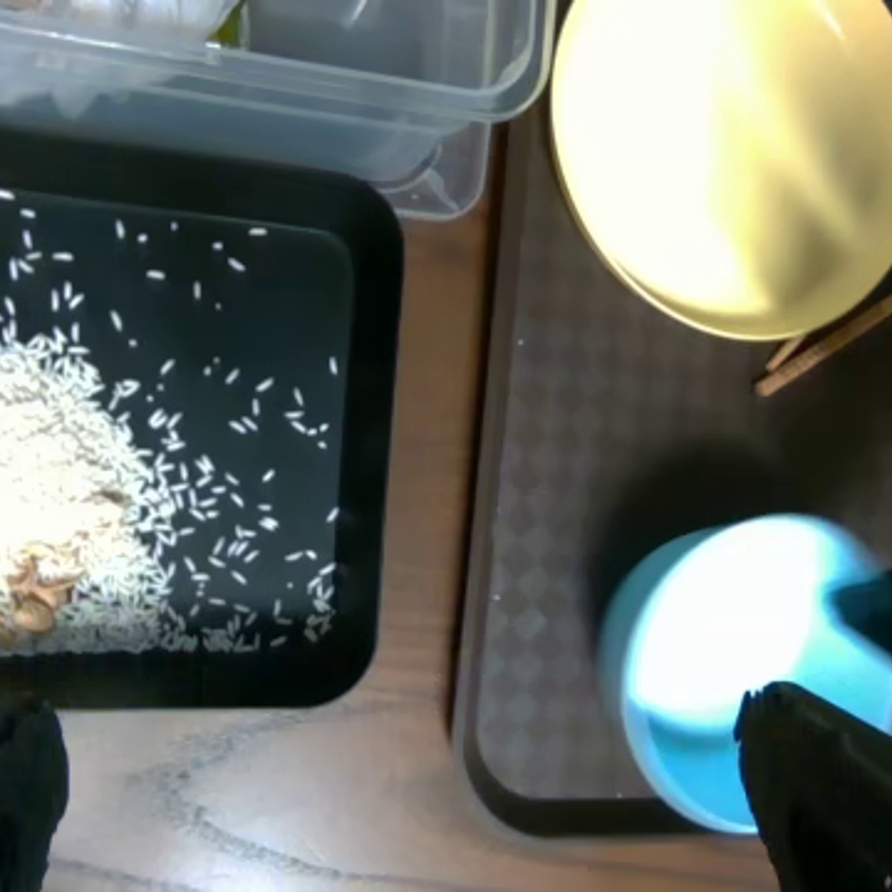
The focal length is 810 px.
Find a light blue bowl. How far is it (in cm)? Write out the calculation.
Pixel: (722, 628)
Edge pixels: (631, 745), (875, 567)
Size in pixels = sqrt((875 - 631)^2 + (745 - 567)^2) = 302 px
Actual size ≈ 11.9 cm
Depth = focal length * actual size / size in pixels = 810 * 11.9 / 302 = 31.9 cm
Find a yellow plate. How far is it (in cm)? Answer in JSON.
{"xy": [739, 102], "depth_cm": 36.2}
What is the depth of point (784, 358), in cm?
36.6
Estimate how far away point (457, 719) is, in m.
0.33
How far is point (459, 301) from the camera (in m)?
0.33
